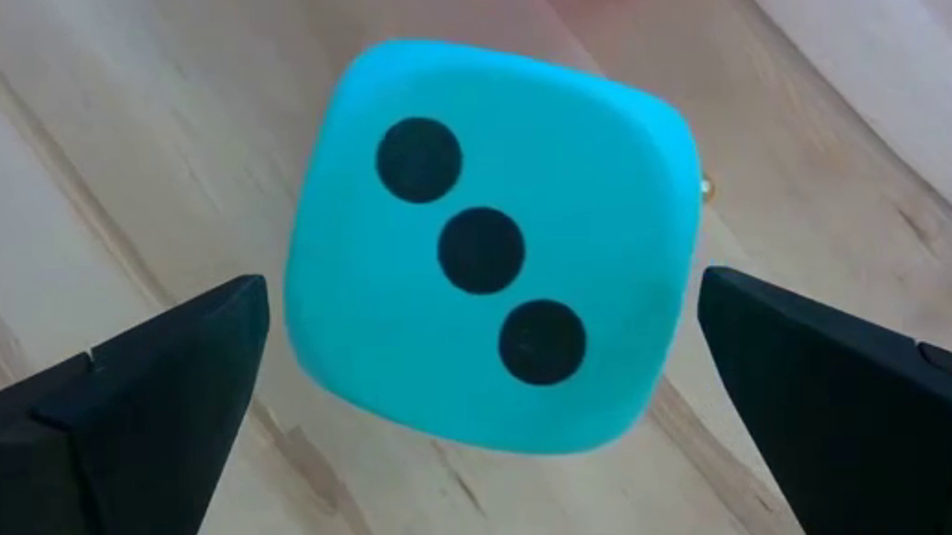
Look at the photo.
What distance separates the teal die from the camera? Use a full sentence.
=> The picture puts the teal die at a depth of 11.9 centimeters.
What width must the gripper clear to close on the teal die? Use a full sentence.
=> The physical width of the teal die comes out to 7.8 centimeters.
